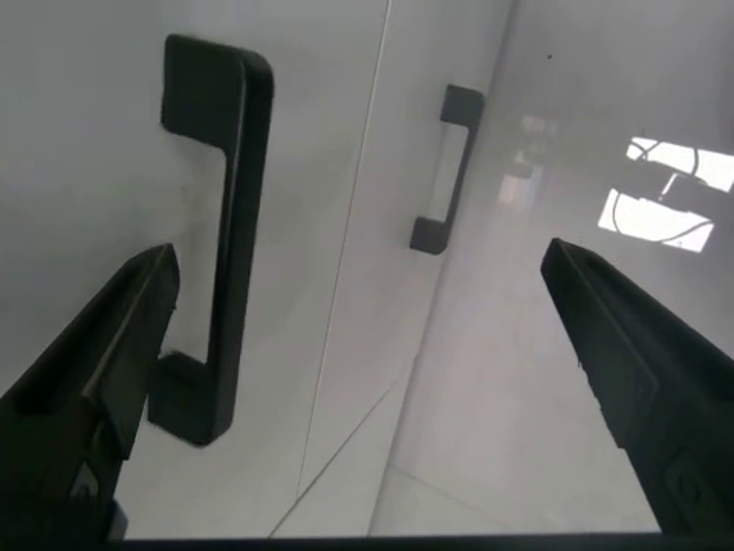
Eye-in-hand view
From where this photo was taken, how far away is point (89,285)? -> roughly 4.7 inches
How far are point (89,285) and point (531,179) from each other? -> roughly 19.2 inches
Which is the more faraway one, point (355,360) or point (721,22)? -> point (721,22)
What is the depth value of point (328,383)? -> roughly 12.0 inches
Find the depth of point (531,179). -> roughly 21.0 inches
